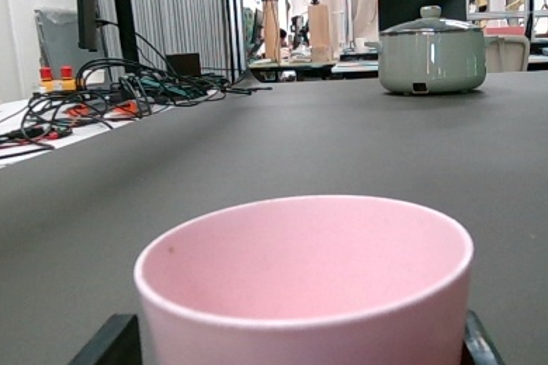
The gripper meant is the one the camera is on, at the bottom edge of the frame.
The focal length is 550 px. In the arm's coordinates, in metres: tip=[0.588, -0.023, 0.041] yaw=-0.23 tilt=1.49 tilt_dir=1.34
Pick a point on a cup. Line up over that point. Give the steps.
Cup: pixel (307, 348)
Spot straight below the gripper: (297, 350)
Error right in the picture ≈ 0.007 m
Error up in the picture ≈ -0.058 m
Picture right, in the arm's axes = (cos(yaw), sin(yaw)) = (cos(-0.23), sin(-0.23)) = (0.974, -0.228)
Picture up, in the arm's axes = (-sin(yaw), cos(yaw)) = (0.228, 0.974)
Move = error right · picture right + error up · picture up = 0.007 · (0.974, -0.228) + (-0.058) · (0.228, 0.974) = (-0.006, -0.058) m
New position = tip + move = (0.588, -0.023) + (-0.006, -0.058) = (0.582, -0.081) m
Distance to move = √((-0.006)² + (-0.058)²) = 0.058 m
Lined up already (within 0.02 m)? 0.058 ≥ 0.02, so no
